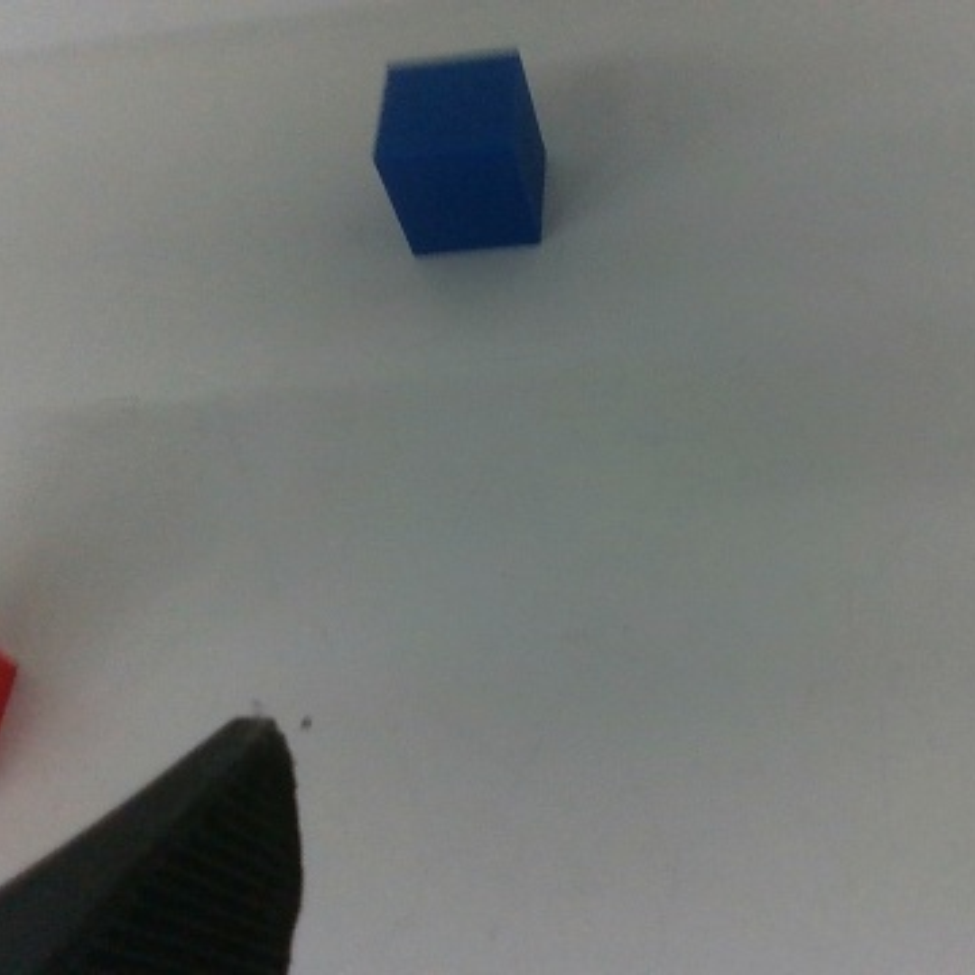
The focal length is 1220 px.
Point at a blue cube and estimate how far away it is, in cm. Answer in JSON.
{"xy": [459, 153], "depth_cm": 43.1}
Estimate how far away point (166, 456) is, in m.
0.442
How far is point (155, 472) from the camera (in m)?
0.438
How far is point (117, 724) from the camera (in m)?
0.385
